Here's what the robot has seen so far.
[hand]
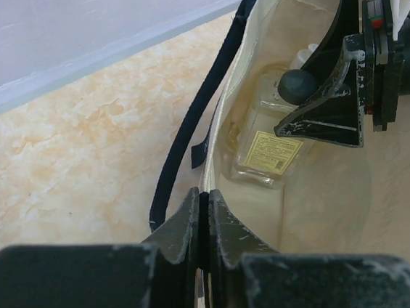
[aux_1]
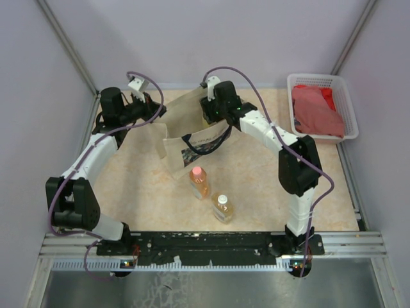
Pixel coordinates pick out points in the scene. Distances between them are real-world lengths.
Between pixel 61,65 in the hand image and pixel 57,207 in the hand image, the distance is 9.4 inches.
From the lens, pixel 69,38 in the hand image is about 17.3 inches away.
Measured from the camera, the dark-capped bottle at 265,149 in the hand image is 12.9 inches away.
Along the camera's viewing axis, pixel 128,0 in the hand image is 18.3 inches out.
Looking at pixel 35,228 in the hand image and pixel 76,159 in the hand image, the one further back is pixel 76,159 in the hand image.
